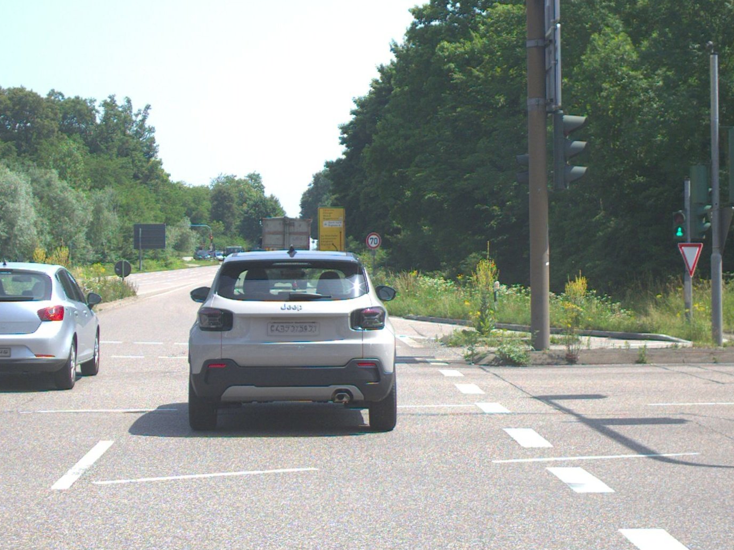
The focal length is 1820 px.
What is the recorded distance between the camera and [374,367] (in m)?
14.3

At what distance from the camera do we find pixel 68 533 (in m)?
9.83

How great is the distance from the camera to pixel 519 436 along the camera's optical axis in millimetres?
15302

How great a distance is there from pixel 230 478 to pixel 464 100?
5755 centimetres

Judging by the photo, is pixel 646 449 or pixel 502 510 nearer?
pixel 502 510

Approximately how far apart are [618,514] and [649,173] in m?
44.0

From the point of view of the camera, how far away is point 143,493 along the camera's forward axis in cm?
1151

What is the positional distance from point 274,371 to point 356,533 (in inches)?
183

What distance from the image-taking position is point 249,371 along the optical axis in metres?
14.5

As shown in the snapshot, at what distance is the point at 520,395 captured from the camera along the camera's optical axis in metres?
20.2

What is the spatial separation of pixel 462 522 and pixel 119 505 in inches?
83.6

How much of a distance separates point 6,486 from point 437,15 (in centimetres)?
6244

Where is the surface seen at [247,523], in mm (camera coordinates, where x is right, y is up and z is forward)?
(-669, -1385, 10227)

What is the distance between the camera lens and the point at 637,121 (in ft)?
183

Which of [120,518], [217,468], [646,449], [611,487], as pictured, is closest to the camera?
[120,518]

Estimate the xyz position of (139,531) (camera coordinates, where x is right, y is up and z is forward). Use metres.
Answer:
(-1.24, -1.39, 9.92)

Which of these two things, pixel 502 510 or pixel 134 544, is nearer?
pixel 134 544

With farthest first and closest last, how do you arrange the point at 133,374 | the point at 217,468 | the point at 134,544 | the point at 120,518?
the point at 133,374 → the point at 217,468 → the point at 120,518 → the point at 134,544

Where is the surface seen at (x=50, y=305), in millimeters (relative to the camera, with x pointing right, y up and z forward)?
(-3417, -330, 19621)

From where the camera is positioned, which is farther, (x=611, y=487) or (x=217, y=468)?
(x=217, y=468)

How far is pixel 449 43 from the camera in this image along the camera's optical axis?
70674 mm

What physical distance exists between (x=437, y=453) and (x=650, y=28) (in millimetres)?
47186

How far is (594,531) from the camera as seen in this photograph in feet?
32.5
